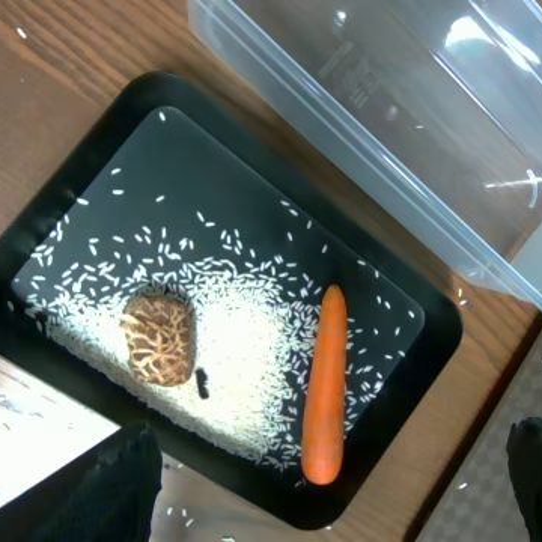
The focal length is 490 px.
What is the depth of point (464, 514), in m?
0.407
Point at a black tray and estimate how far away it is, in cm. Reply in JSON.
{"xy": [307, 505], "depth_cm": 35.2}
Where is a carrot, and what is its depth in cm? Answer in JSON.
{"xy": [324, 413], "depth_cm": 34.0}
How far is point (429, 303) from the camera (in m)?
0.376
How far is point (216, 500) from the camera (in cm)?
34.8
